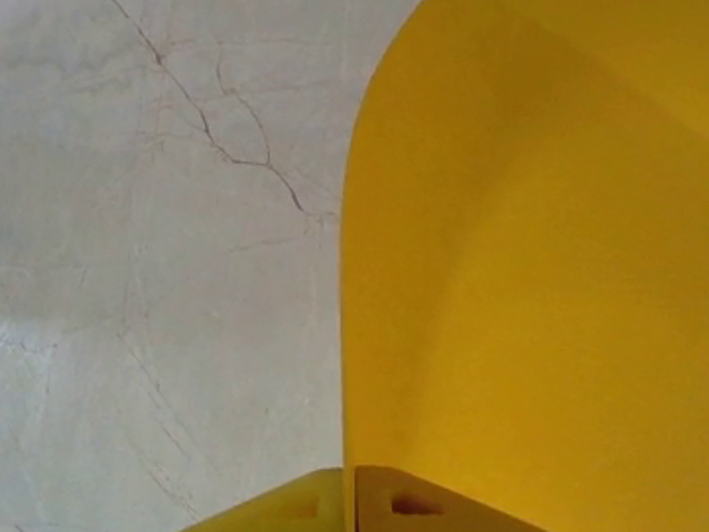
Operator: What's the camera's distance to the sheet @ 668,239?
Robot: Looks like 9.9 cm.
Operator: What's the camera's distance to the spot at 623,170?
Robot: Looks like 10.2 cm.
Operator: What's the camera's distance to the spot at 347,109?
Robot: Looks like 13.2 cm.
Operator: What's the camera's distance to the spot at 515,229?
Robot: Looks like 11.1 cm.
